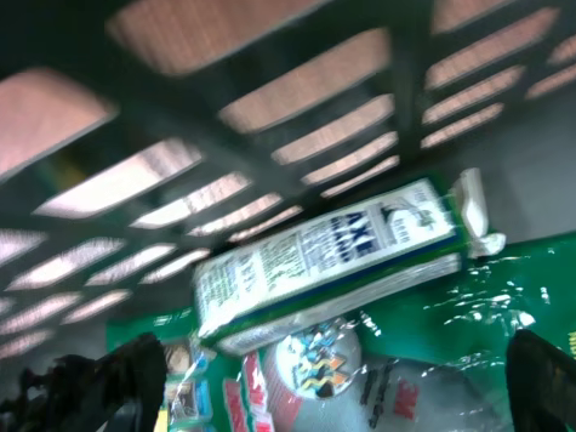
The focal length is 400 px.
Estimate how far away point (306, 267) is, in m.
0.121
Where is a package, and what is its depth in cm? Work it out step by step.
Location: (381, 245)
Opposite edges: (200, 316), (459, 216)
Apparent size = sqrt((459 - 200)^2 + (316 - 216)^2) = 278 px
True size ≈ 8.6 cm
Distance = focal length * true size / apparent size = 400 * 8.6 / 278 = 12.4 cm
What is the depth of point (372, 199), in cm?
12.5
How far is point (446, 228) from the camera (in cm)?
11.7
